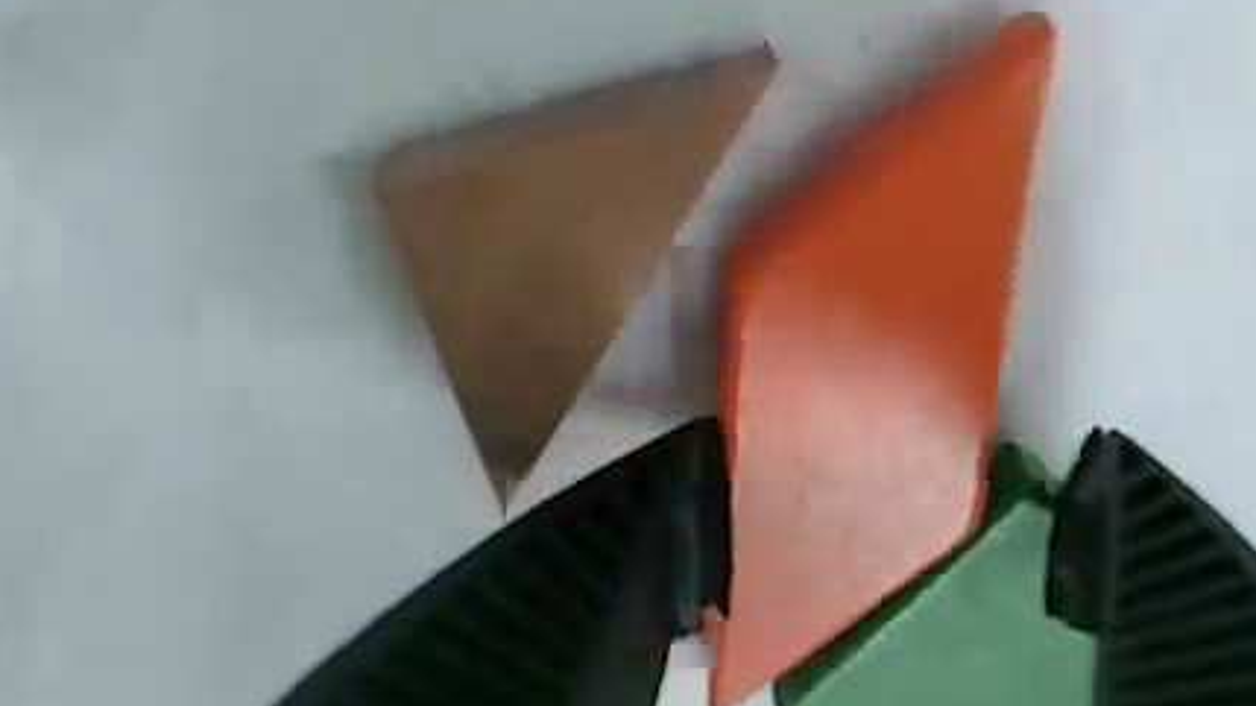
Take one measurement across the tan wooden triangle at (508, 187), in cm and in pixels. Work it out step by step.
Actual size ≈ 2.3 cm
Edges: (422, 131), (652, 282)
Apparent size = √((652 − 422)² + (282 − 131)²) = 275 px
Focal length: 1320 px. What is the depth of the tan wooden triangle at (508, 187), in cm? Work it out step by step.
Distance from the camera = focal length × actual size / apparent size = 1320 × 2.3 / 275 = 11.0 cm
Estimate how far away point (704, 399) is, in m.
0.123
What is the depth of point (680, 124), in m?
0.109
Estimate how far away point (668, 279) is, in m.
0.119
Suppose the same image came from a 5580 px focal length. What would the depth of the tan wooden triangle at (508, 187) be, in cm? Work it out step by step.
Distance from the camera = focal length × actual size / apparent size = 5580 × 2.3 / 275 = 46.7 cm
